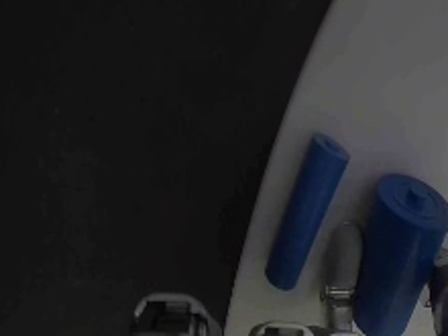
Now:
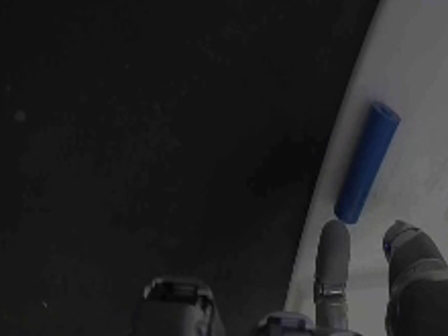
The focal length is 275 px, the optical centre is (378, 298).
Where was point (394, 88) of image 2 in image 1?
[347, 119]
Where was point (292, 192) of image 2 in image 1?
[217, 241]
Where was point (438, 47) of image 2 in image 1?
[407, 74]
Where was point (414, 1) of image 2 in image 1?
[377, 8]
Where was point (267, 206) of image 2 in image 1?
[187, 254]
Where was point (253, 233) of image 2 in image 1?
[171, 285]
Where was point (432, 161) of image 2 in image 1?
hidden
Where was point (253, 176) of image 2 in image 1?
[168, 213]
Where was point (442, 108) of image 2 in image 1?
[411, 155]
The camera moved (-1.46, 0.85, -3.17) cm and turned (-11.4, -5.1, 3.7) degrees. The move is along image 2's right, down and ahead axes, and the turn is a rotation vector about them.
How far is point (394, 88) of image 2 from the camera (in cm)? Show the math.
Match in image 1: (347, 119)
Lens distortion: too large to triangulate
Estimated depth ≈ 11.2 cm
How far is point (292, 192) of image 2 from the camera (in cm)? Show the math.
Match in image 1: (217, 241)
Lens distortion: too large to triangulate
Estimated depth ≈ 13.1 cm
